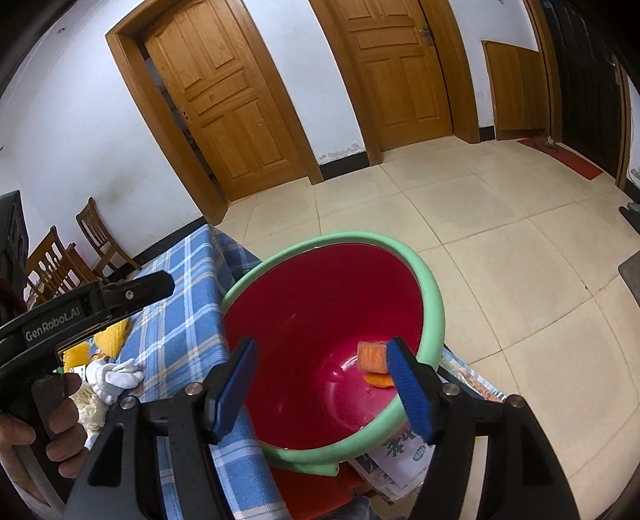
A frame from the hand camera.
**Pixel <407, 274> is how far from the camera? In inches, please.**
It's 8.7 in away.

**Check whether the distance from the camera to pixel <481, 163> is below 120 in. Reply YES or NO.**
YES

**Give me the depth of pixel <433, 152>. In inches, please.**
Roughly 59.5 in.

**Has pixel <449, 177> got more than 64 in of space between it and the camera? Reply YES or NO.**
NO

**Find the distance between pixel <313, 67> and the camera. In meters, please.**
It's about 1.094 m away.

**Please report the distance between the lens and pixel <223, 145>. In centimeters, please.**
Roughly 167.0 cm from the viewpoint.

